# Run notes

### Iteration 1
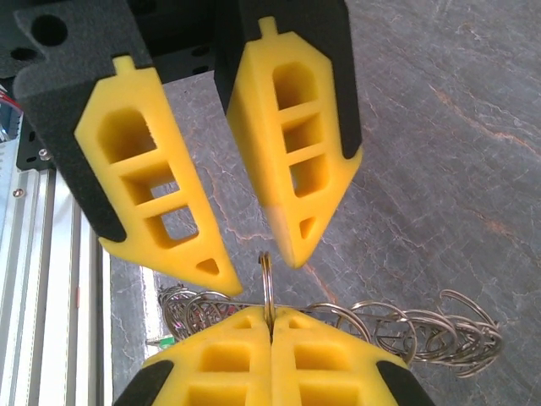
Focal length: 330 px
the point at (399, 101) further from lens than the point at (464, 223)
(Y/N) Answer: Y
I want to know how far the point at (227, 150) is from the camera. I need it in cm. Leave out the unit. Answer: 36.4

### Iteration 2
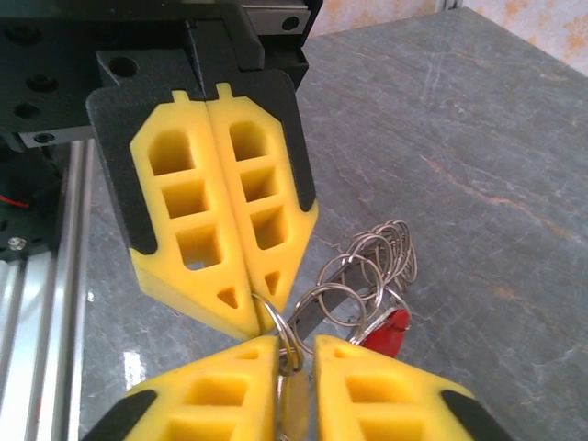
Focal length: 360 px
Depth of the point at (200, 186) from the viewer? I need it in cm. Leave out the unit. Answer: 9.1
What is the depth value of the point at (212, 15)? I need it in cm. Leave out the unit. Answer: 9.8
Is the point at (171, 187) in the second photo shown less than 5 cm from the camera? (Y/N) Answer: N
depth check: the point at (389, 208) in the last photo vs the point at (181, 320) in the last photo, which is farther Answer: point at (389, 208) in the last photo
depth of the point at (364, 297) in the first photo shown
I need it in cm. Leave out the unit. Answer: 28.1
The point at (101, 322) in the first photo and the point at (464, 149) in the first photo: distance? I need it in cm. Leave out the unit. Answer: 39.2
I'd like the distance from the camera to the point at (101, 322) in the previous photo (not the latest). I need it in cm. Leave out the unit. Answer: 28.6
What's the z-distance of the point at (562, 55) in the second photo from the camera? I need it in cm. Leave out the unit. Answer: 56.6
